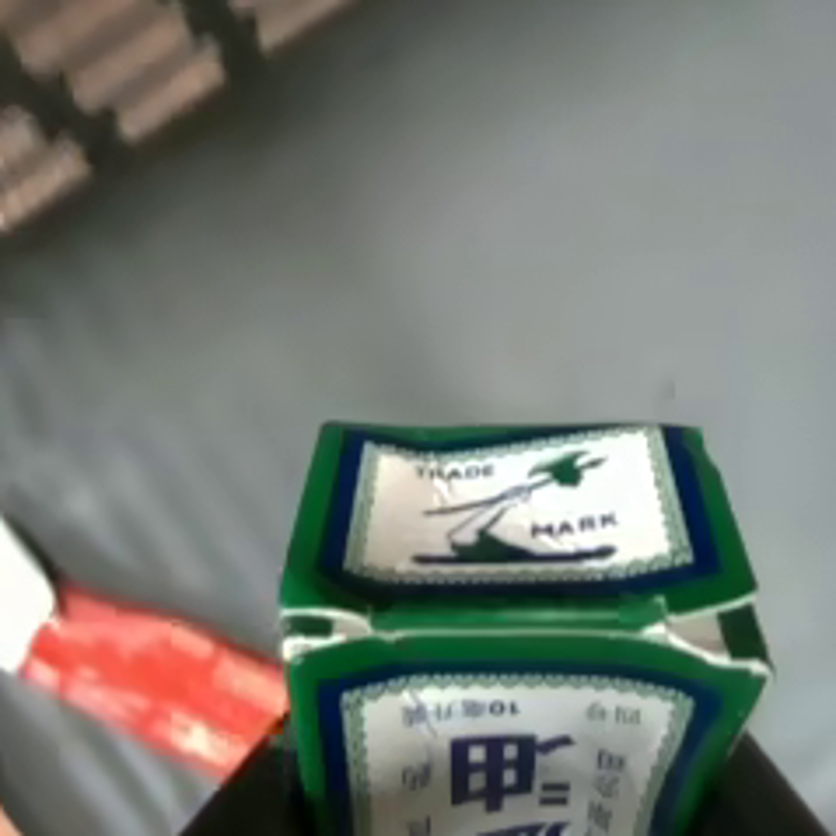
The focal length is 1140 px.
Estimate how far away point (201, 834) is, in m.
0.070
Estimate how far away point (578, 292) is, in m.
0.269
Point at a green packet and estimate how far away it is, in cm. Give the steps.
Position in the image: (526, 659)
Edges: (292, 704), (753, 704)
Size in the image = 753 − 292 = 461 px
Real size ≈ 2.9 cm
Distance = focal length × real size ÷ size in the image = 1140 × 2.9 ÷ 461 = 7.2 cm
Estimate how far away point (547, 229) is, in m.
0.268
